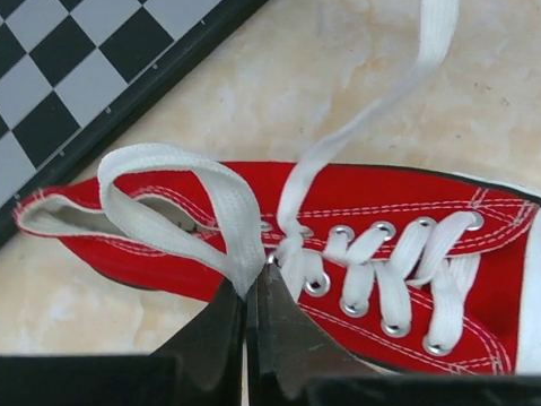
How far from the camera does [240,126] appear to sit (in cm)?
27.0

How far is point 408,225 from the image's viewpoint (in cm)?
18.7

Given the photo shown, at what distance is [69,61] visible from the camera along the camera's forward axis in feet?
0.938

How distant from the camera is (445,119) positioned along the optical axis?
0.241m

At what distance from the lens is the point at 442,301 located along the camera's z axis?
0.169 metres

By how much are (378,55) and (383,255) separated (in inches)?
4.87

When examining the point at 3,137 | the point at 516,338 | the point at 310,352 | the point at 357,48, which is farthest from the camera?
the point at 3,137

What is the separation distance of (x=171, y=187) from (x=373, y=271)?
0.090 meters

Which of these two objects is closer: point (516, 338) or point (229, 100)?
point (516, 338)

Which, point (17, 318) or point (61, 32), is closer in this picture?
point (17, 318)

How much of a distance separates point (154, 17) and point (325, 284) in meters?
0.190

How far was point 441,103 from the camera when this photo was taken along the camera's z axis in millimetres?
244

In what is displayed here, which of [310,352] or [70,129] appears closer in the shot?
[310,352]

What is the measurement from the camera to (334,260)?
0.180 m

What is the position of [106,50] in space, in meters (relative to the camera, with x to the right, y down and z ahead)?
(-0.095, -0.088, 0.281)

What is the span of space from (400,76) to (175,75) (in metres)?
0.120

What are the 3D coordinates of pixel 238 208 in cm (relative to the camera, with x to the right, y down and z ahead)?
(-0.8, 0.2, 12.7)

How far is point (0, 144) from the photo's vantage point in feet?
0.932

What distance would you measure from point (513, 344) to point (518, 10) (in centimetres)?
16.8

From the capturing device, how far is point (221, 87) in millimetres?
279

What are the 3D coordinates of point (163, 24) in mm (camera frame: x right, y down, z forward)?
(-61, -101, 275)

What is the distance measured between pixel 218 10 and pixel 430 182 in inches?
5.90

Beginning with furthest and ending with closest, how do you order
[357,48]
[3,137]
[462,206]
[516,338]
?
[3,137] > [357,48] > [462,206] > [516,338]
